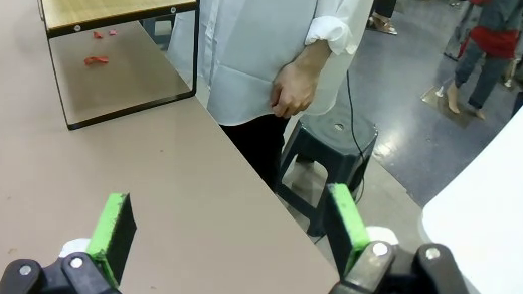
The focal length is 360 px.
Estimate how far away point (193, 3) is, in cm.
49.0
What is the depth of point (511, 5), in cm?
155.6
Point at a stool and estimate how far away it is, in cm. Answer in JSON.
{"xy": [321, 139], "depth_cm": 122.3}
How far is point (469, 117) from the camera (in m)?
2.044
